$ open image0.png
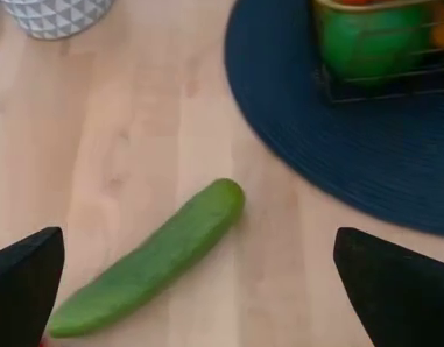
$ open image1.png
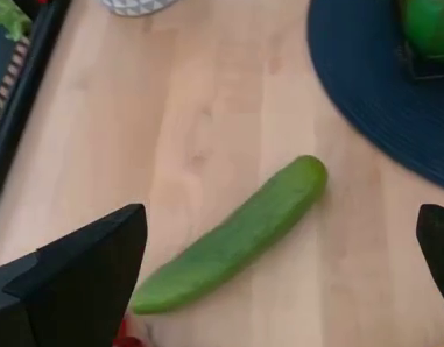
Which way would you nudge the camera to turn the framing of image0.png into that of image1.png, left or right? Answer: Left.
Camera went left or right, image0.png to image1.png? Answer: Left.
